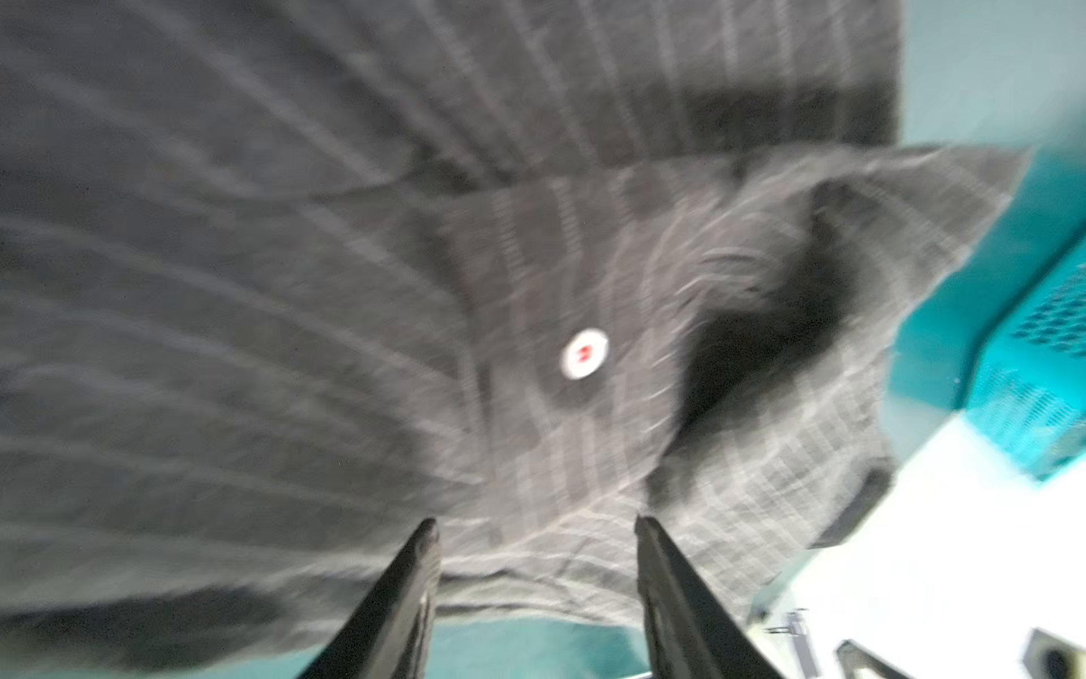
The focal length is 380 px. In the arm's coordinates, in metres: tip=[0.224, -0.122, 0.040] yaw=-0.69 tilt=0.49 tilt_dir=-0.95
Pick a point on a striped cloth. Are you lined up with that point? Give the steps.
Striped cloth: at (330, 206)
Spot straight below the gripper: (500, 479)
Error right in the image: about -0.023 m
Error up in the image: about 0.075 m
Image right, in the arm's axes = (cos(yaw), sin(yaw)) = (cos(-0.69), sin(-0.69)) = (0.771, -0.637)
Image up, in the arm's axes = (-sin(yaw), cos(yaw)) = (0.637, 0.771)
Move = error right * image right + error up * image up = -0.023 * (0.771, -0.637) + 0.075 * (0.637, 0.771) = (0.030, 0.072) m
Goal = tip + move = (0.224, -0.122) + (0.030, 0.072) = (0.254, -0.050) m
Length of the move = sqrt(0.030^2 + 0.072^2) = 0.078 m
Lined up (within 0.02 m)? 0.078 >= 0.02, so no
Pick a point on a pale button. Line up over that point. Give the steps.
Pale button: at (586, 349)
Spot straight below the gripper: (500, 479)
Error right in the image: about 0.027 m
Error up in the image: about 0.035 m
Image right, in the arm's axes = (cos(yaw), sin(yaw)) = (cos(-0.69), sin(-0.69)) = (0.771, -0.637)
Image up, in the arm's axes = (-sin(yaw), cos(yaw)) = (0.637, 0.771)
Move = error right * image right + error up * image up = 0.027 * (0.771, -0.637) + 0.035 * (0.637, 0.771) = (0.043, 0.010) m
Goal = tip + move = (0.224, -0.122) + (0.043, 0.010) = (0.267, -0.112) m
Length of the move = sqrt(0.043^2 + 0.010^2) = 0.044 m
Lined up before moving (within 0.02 m)? 0.044 >= 0.02, so no
